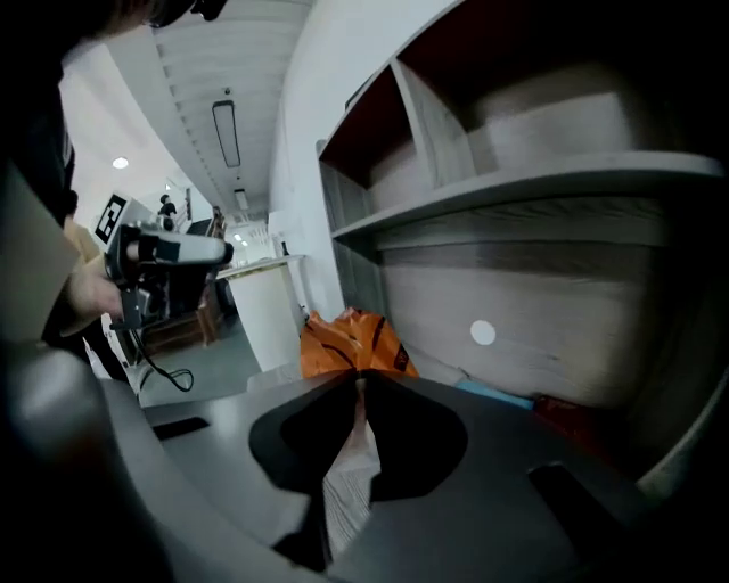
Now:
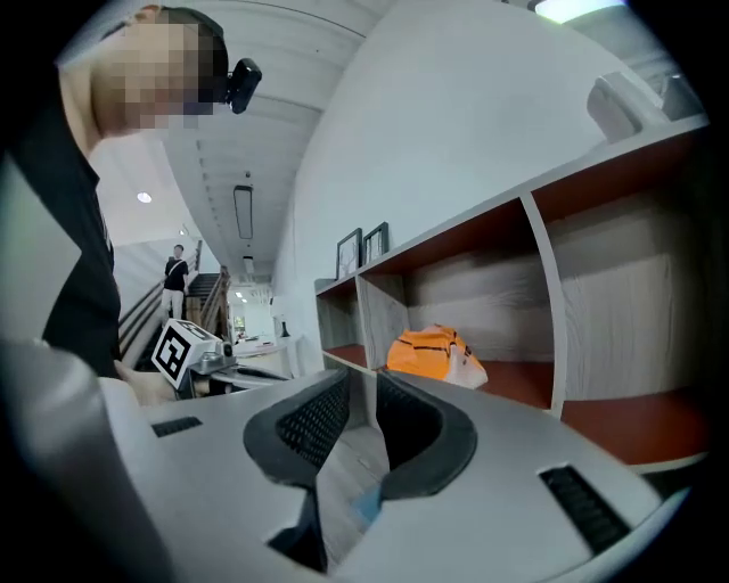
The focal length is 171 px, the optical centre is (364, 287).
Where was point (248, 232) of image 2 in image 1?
[235, 158]
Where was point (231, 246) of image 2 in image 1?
[220, 181]
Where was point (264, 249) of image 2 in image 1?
[257, 181]
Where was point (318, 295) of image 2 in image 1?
[322, 157]
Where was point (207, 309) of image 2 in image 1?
hidden
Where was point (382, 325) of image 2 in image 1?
[439, 133]
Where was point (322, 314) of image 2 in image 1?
[329, 187]
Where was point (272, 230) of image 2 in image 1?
[262, 154]
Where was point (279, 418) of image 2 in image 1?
on the gripper
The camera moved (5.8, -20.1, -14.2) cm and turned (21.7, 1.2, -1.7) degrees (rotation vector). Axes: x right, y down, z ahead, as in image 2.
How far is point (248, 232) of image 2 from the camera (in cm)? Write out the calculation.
Match in image 1: (235, 158)
Lens distortion: too large to triangulate
Depth by eye ≈ 223.5 cm
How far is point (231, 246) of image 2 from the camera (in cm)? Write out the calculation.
Match in image 1: (220, 181)
Lens distortion: too large to triangulate
Depth by eye ≈ 310.5 cm
